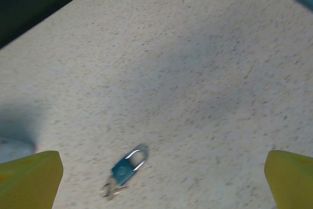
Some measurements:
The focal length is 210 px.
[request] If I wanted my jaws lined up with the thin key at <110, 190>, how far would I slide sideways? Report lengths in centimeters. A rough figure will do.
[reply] left 6cm
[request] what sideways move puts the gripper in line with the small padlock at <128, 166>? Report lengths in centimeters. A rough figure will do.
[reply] left 4cm
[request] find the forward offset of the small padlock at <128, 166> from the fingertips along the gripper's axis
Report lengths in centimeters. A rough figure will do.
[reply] roughly 11cm
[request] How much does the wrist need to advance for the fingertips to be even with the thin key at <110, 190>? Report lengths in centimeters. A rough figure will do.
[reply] roughly 10cm
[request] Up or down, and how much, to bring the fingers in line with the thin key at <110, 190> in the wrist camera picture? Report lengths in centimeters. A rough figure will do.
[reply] down 15cm
